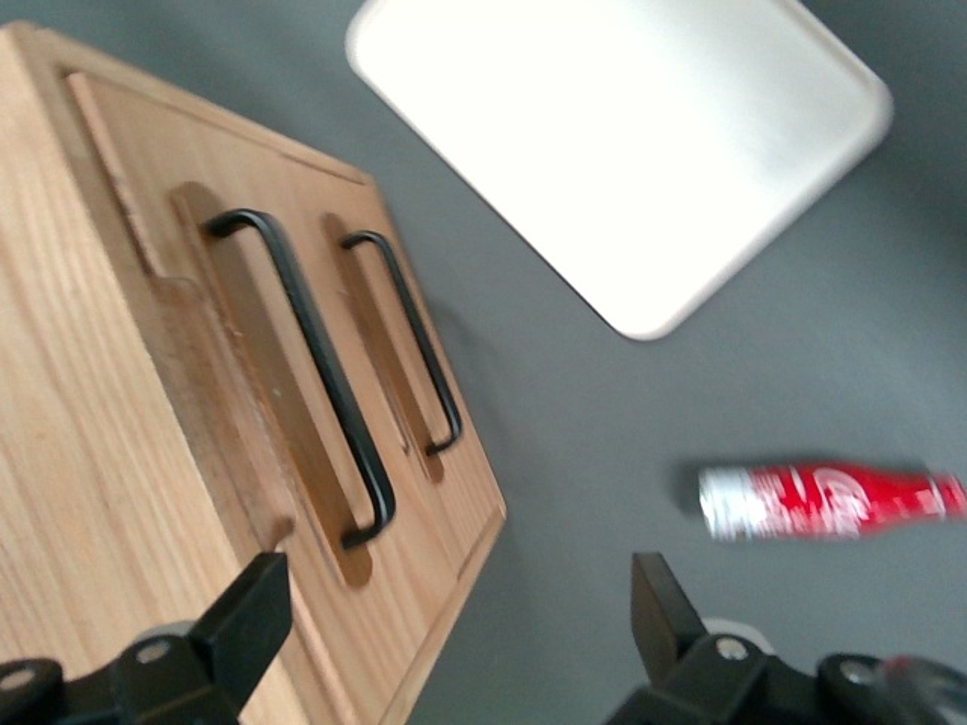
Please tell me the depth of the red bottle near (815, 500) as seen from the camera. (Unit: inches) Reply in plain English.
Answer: The red bottle near (815, 500) lies at roughly 17.8 inches from the camera.
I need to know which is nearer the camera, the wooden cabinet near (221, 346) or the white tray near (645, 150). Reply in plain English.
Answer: From the camera's viewpoint, the closer of the wooden cabinet near (221, 346) and the white tray near (645, 150) is the wooden cabinet.
